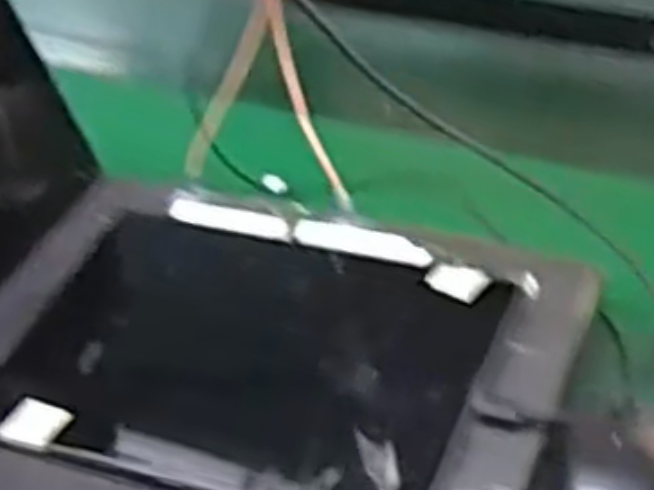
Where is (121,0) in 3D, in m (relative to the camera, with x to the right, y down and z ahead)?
(-0.232, -0.280, 1.413)

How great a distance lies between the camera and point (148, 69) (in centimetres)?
145.2

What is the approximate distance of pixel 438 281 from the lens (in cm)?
64.6

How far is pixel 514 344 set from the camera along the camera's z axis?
60.7 cm

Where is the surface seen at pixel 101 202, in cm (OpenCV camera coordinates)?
(-13.4, -2.5, 74.2)

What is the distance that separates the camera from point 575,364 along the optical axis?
62.3 cm

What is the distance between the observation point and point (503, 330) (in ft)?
2.012

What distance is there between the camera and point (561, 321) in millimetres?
621

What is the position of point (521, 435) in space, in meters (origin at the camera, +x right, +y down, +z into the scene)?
(0.095, 0.093, 0.574)

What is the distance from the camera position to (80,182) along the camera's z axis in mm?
785

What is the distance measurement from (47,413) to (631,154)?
0.538m

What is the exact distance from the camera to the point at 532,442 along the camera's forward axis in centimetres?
57.2

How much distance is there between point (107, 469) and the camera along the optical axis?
0.602 m
